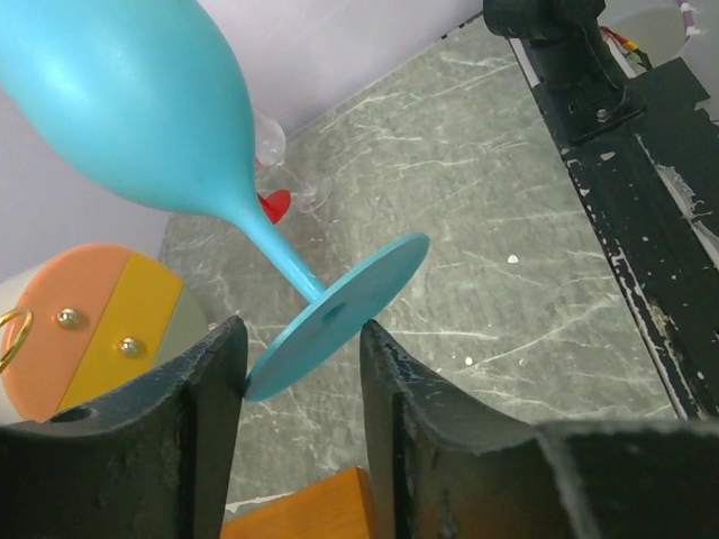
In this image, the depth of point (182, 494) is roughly 7.2 cm.
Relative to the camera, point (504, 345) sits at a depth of 43.0 cm.
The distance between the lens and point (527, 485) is 3.5 cm.
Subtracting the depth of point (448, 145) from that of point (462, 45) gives 9.1 cm.
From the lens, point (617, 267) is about 41.1 cm away.
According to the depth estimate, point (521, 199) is 50.0 cm from the camera.
